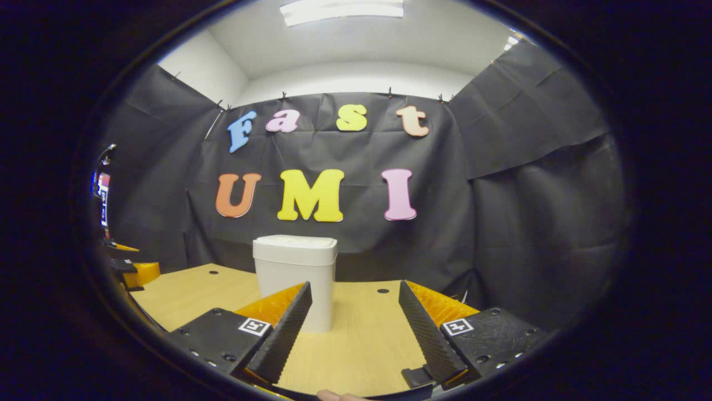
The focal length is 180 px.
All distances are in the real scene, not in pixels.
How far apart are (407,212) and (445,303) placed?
0.801 m

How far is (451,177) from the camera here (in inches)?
35.15

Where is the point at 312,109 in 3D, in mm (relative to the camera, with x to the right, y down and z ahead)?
(-312, -751, 1010)

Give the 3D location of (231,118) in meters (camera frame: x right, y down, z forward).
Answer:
(-1.010, -0.791, 0.963)

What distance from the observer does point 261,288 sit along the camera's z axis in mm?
352

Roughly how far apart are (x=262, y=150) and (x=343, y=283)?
3.321 ft

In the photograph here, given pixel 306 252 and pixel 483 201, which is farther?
pixel 483 201

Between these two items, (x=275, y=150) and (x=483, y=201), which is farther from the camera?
(x=275, y=150)

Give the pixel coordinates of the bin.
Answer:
[293, 281]

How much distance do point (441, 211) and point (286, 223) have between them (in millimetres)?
840

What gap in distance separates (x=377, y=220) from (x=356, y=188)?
0.220m

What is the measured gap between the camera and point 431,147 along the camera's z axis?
35.87 inches

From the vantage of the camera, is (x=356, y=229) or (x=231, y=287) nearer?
(x=231, y=287)

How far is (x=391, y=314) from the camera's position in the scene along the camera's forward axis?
499mm

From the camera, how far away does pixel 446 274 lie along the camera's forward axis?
0.831 m

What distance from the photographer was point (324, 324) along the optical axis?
35.9 cm

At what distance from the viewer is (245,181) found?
0.916 m

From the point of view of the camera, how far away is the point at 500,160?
0.609m
